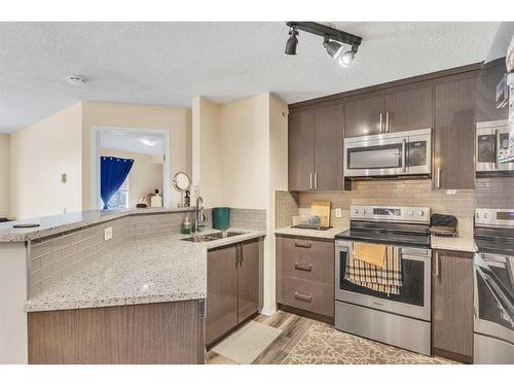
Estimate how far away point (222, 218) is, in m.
2.72
